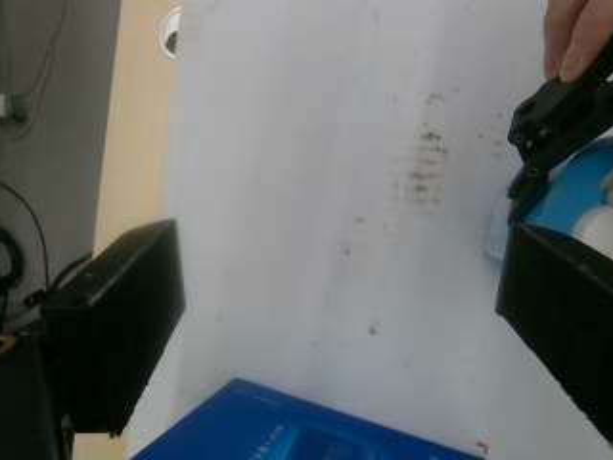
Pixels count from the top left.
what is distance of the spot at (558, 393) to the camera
roughly 34.2 centimeters

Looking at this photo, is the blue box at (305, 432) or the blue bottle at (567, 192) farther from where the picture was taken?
the blue box

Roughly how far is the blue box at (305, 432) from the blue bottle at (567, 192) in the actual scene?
roughly 27.2 centimeters

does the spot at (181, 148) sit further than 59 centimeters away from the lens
no

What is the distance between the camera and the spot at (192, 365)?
roughly 43.6 centimeters

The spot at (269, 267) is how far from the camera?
roughly 40.6 centimeters

